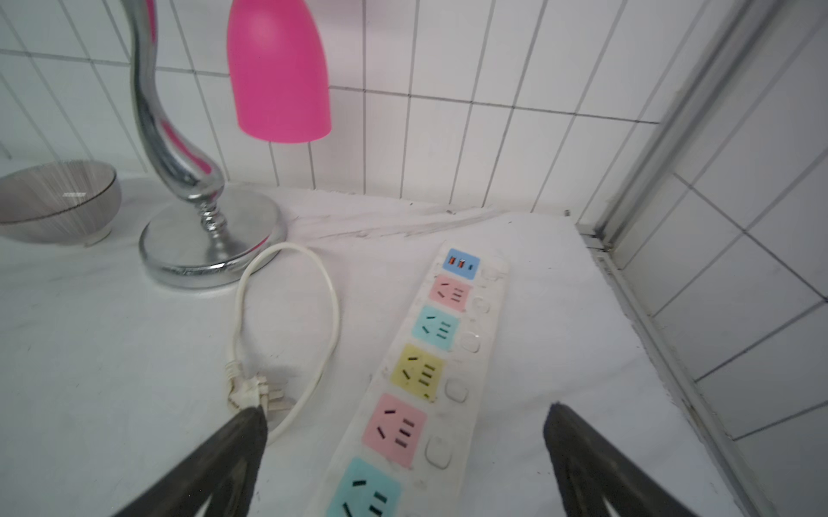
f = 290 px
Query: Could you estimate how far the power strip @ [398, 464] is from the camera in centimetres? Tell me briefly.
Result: Looks like 17.7 cm.
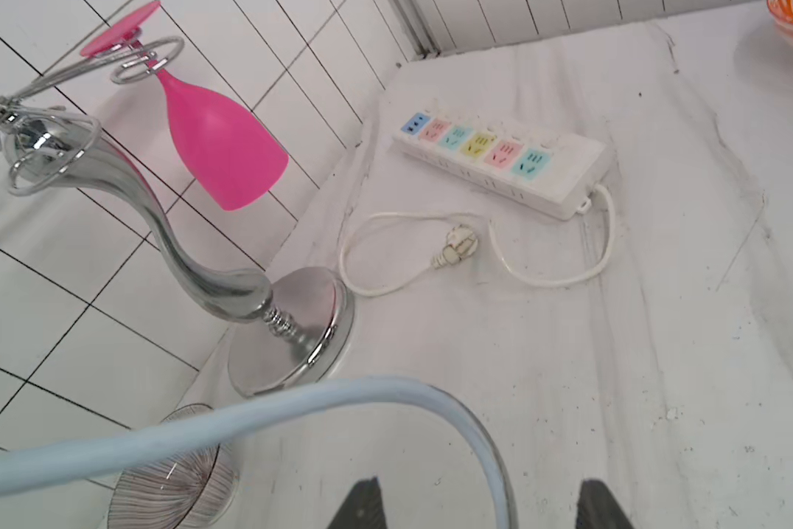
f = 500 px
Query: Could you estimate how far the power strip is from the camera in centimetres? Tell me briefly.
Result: Looks like 49.1 cm.
